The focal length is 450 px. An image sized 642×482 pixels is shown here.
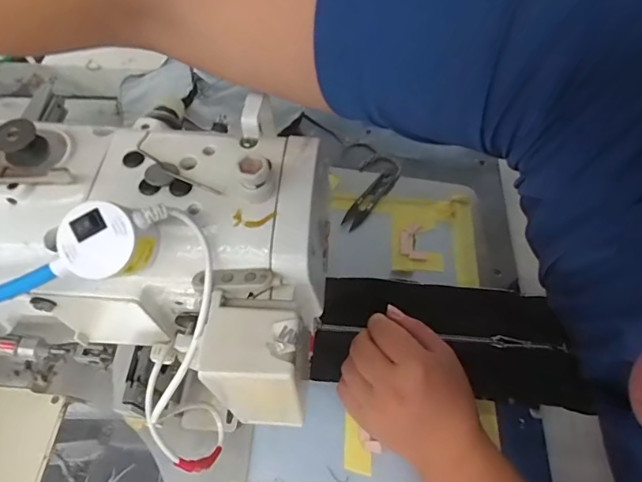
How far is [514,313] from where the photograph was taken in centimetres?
47.5

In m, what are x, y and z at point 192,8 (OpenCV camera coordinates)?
(-0.062, -0.113, 0.220)

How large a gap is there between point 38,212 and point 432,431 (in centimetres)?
29.8

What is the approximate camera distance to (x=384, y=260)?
0.511 meters

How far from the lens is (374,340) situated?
1.208 feet

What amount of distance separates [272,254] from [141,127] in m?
0.119

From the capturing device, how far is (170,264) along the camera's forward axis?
0.243 meters

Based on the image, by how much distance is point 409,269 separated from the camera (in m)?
0.507

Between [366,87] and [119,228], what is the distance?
5.34 inches

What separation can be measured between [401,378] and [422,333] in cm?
6.0

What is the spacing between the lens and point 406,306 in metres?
0.482

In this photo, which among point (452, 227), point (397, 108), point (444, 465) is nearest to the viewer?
point (397, 108)

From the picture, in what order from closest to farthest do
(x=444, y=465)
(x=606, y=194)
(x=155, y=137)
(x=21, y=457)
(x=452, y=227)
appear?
(x=606, y=194) < (x=155, y=137) < (x=444, y=465) < (x=21, y=457) < (x=452, y=227)

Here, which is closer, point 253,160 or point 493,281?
point 253,160

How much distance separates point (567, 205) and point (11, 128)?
293mm

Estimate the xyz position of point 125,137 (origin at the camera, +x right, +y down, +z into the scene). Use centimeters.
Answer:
(-11.5, -6.1, 26.7)

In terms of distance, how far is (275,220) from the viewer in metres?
0.240

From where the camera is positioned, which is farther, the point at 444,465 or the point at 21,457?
the point at 21,457

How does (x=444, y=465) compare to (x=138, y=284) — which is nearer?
(x=138, y=284)

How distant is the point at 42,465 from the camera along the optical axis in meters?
0.416

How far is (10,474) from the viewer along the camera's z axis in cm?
41.6

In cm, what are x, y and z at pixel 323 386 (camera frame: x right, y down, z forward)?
(0.2, 14.4, 44.9)

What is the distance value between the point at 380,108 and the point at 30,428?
44.1 centimetres
